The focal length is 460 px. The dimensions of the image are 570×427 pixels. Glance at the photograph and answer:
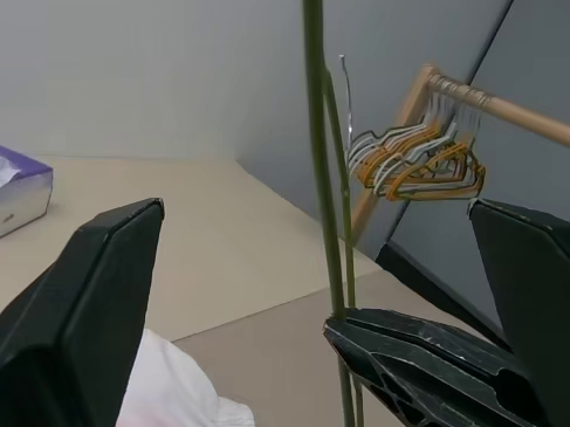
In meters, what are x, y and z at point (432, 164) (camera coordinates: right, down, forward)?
(0.221, -0.074, 0.695)

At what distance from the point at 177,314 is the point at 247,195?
15.58 inches

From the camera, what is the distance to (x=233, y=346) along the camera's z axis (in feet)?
1.470

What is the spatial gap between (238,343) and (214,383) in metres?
0.065

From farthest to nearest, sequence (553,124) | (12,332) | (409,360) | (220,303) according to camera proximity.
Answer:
(553,124)
(220,303)
(409,360)
(12,332)

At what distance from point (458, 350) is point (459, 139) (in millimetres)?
678

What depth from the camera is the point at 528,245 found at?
0.084m

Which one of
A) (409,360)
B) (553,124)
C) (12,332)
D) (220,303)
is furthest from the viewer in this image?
(553,124)

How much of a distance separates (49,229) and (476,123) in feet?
2.049

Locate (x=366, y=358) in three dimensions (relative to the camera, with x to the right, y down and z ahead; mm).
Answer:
(21, 38, 123)

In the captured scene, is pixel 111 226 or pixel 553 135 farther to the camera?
pixel 553 135

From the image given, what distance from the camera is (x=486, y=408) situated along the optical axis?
0.353ft

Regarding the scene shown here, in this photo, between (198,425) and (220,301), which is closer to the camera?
(198,425)

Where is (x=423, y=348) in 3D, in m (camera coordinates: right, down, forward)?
(0.035, 0.035, 0.121)

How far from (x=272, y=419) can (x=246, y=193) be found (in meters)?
0.501

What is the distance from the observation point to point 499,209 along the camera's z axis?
0.312ft

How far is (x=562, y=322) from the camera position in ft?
0.248

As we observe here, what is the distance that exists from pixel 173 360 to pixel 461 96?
1.944 ft

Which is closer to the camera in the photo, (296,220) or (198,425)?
(198,425)

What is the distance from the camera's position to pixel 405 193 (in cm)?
69.1

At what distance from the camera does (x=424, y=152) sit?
2.328 ft

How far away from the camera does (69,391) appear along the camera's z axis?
0.064m

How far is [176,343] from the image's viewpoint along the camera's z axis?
0.420 m
